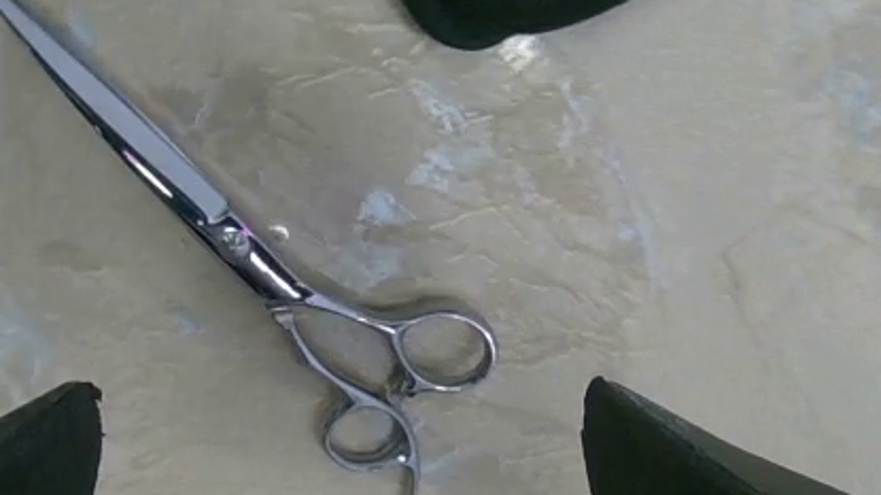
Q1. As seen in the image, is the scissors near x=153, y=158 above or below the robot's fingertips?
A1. above

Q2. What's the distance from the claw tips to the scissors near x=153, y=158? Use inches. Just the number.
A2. 2.8

